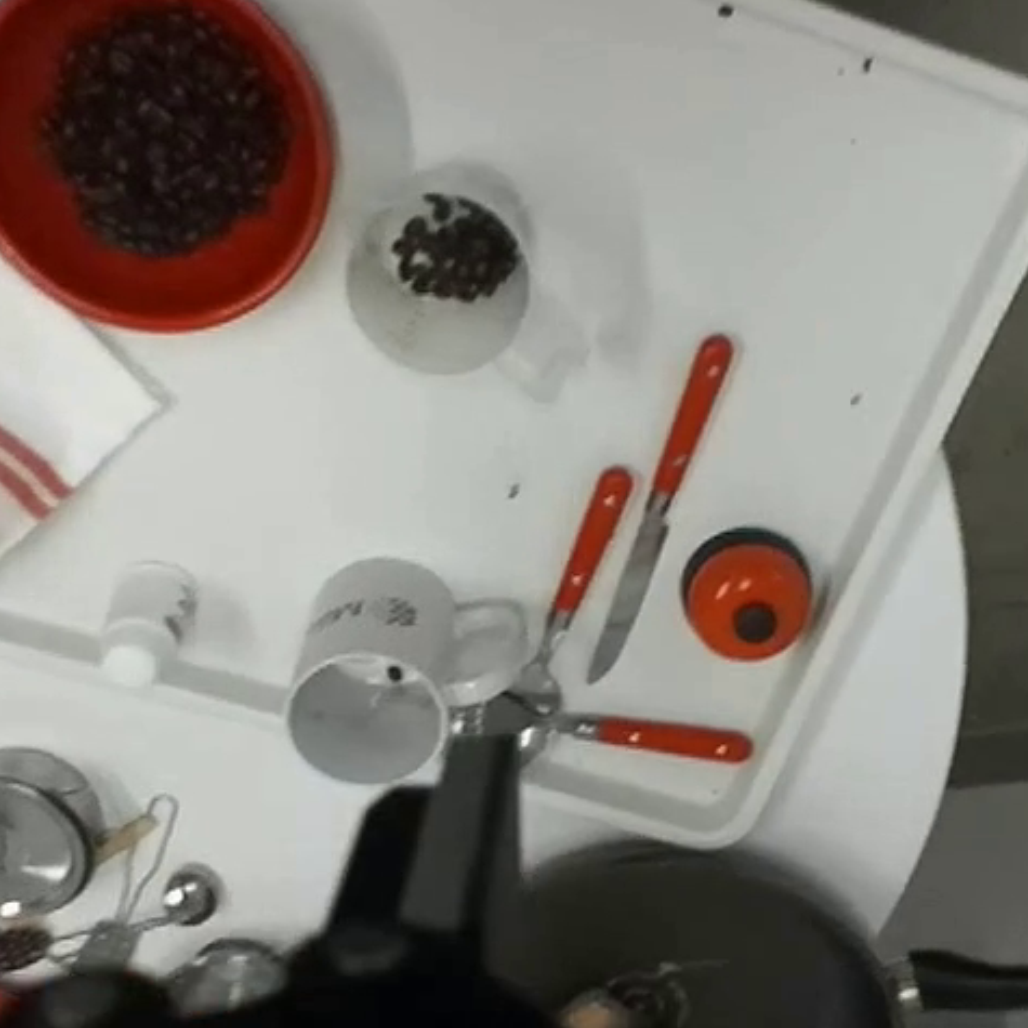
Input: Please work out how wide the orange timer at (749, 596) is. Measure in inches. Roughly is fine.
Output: 3 in
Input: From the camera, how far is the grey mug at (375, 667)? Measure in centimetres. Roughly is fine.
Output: 81 cm
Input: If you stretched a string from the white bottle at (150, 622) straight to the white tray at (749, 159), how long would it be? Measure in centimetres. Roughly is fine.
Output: 38 cm
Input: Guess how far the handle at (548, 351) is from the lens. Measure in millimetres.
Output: 794 mm
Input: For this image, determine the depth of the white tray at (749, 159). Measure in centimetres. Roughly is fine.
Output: 75 cm
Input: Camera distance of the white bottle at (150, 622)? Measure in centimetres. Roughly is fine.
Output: 81 cm
